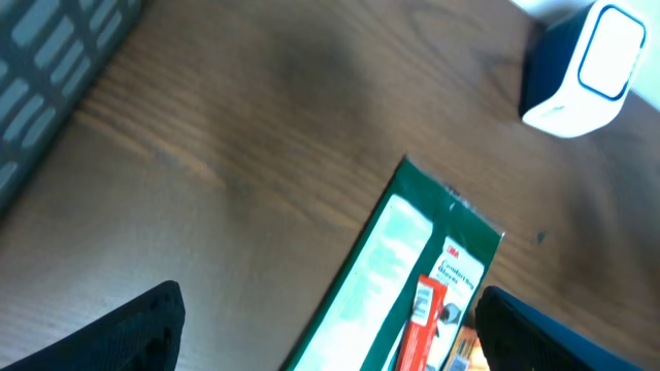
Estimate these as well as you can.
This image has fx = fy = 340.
**So if the arm pushes the gripper 400 millimeters forward, do the fingertips end up past the orange-edged packet seen at (431, 290) or not? (yes/no)**
Yes

**Horizontally, is the gripper on the left of the orange-edged packet seen at (431, 290)? (yes/no)**
Yes

**Seen in this image, does the green packet seen at (427, 236) lie right or left of the gripper?**
right

